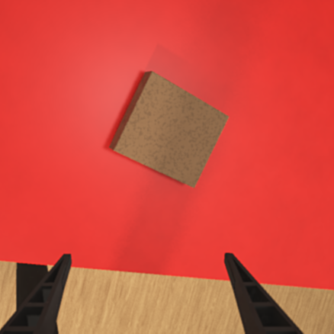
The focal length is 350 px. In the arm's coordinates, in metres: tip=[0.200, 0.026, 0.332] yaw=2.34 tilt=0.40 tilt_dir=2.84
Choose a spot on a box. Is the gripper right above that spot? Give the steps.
Box: pixel (168, 129)
Where the gripper would land: (65, 150)
Offset right in the picture ≈ 0.127 m
Offset up in the picture ≈ 0.022 m
Picture right, in the arm's axes = (cos(yaw), sin(yaw)) = (cos(2.34), sin(2.34)) = (-0.696, 0.718)
Picture up, in the arm's axes = (-sin(yaw), cos(yaw)) = (-0.718, -0.696)
Move = offset right × picture right + offset up × picture up = 0.127 × (-0.696, 0.718) + 0.022 × (-0.718, -0.696) = (-0.104, 0.076) m
New position = tip + move = (0.200, 0.026) + (-0.104, 0.076) = (0.096, 0.102) m
Distance to move = √((-0.104)² + 0.076²) = 0.129 m
Lined up (within 0.02 m)? 0.129 ≥ 0.02, so no
